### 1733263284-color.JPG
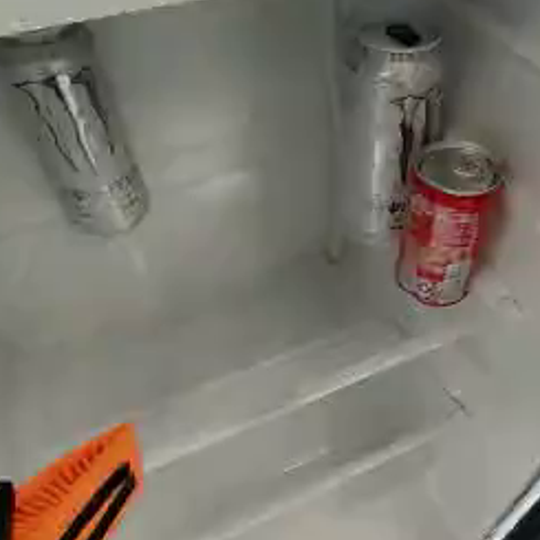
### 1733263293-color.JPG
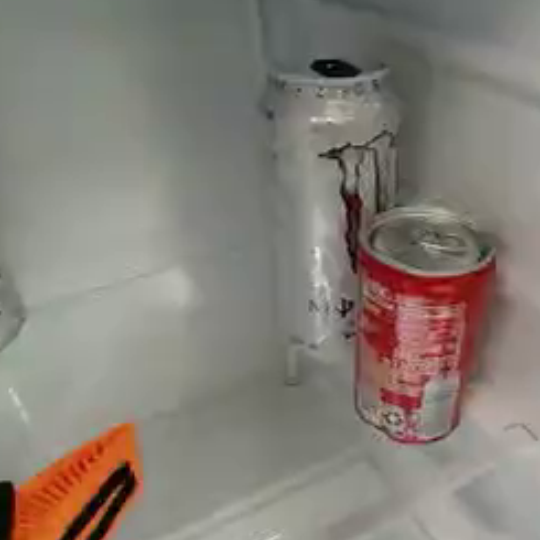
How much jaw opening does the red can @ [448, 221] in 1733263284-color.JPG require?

5 cm

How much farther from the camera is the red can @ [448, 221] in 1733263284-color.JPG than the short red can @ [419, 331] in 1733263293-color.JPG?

10 cm

